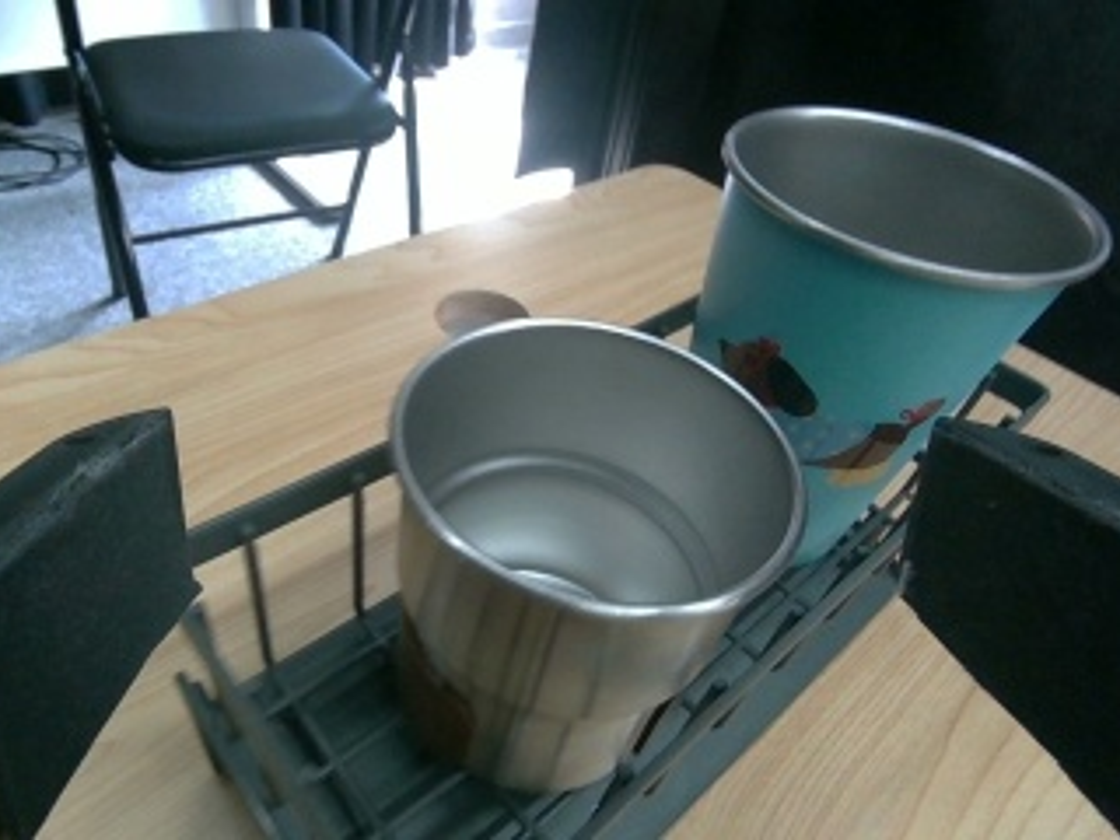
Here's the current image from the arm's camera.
Q1. how wide the steel cup is?
A1. 6.0 cm.

Q2. Need the steel cup's length.
A2. 10.4 cm.

Q3. Compute the depth of the steel cup in camera coordinates.
A3. 18.6 cm.

